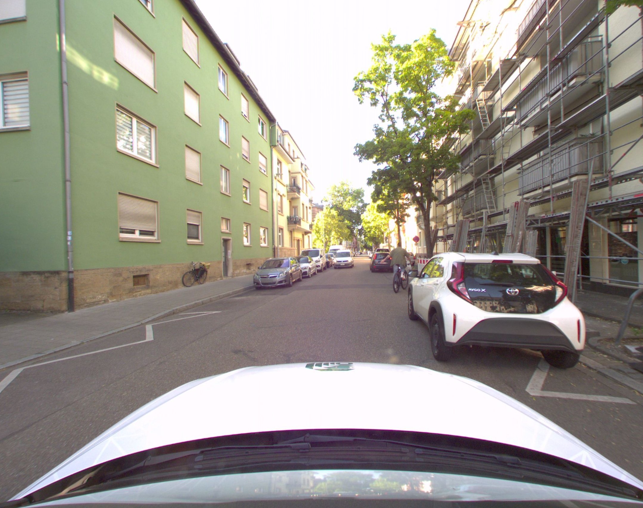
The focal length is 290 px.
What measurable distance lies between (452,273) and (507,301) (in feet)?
2.36

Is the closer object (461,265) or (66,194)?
(461,265)

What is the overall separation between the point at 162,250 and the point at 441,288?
1127 centimetres

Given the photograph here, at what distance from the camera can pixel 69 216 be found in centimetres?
801

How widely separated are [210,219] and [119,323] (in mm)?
9150

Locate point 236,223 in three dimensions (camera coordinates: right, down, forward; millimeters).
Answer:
(-5435, -1932, 18617)

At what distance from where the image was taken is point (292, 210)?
32.8 metres

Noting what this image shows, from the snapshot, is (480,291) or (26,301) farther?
(26,301)

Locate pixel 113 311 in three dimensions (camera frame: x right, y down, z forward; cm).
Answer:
(-583, 160, 821)

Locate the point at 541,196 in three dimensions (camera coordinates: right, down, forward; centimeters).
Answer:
(719, -186, 936)

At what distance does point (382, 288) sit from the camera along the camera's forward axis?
37.9 ft

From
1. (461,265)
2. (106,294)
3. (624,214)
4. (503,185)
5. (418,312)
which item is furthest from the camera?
(503,185)

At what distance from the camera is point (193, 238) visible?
14.1 metres

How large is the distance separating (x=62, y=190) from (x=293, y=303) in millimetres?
7056

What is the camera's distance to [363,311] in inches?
289

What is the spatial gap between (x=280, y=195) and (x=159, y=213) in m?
17.8

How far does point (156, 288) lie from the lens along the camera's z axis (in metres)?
11.4

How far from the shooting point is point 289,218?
3139 centimetres

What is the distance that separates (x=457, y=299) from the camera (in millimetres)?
3806

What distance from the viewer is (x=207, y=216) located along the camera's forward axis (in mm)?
15174

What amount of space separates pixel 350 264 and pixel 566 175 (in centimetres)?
1985

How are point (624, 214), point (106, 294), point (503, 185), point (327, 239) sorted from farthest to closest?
point (327, 239) > point (503, 185) > point (106, 294) > point (624, 214)

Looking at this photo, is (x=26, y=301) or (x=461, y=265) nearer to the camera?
(x=461, y=265)
